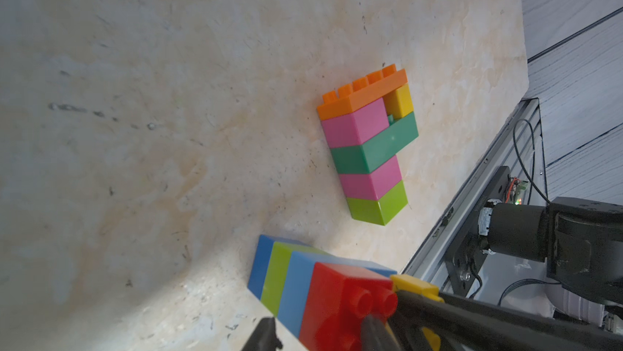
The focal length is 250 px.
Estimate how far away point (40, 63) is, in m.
0.090
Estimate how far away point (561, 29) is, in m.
0.411
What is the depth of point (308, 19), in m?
0.155
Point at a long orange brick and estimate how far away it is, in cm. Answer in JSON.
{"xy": [355, 95], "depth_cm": 14.2}
